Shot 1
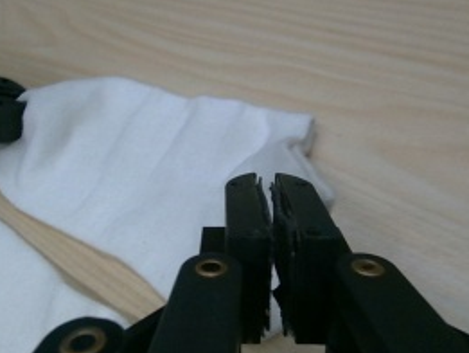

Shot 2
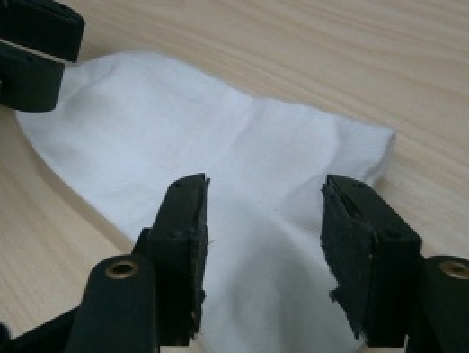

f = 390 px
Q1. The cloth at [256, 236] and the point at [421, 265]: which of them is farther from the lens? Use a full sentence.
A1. Between the point at [421, 265] and the cloth at [256, 236], the one that lies farther from the camera is the cloth at [256, 236].

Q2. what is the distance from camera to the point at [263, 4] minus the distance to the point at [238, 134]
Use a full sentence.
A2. The point at [263, 4] is more remote from the camera than the point at [238, 134] by 5.2 cm.

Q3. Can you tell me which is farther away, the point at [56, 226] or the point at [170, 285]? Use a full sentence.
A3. Of the two, the point at [56, 226] and the point at [170, 285], the farther is the point at [56, 226].

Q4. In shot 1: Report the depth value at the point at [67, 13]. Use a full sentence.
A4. Seen from the camera, the point at [67, 13] lies at a depth of 25.5 cm.

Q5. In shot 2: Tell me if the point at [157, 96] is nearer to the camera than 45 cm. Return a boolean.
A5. True

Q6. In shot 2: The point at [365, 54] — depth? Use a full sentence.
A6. In camera coordinates, the point at [365, 54] has a depth of 18.0 cm.

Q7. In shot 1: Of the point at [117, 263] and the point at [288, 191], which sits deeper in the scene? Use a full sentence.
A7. For the point at [117, 263] versus the point at [288, 191], the deeper object is the point at [117, 263].

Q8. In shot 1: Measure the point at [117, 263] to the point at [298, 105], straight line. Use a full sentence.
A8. From the point at [117, 263] to the point at [298, 105] it is 10.0 cm.

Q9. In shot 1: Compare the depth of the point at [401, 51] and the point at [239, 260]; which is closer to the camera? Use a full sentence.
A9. Comparing the point at [401, 51] with the point at [239, 260], the nearer to the camera is the point at [239, 260].

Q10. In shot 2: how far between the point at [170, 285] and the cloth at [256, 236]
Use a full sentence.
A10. A straight line from the point at [170, 285] to the cloth at [256, 236] would be 5.3 cm long.

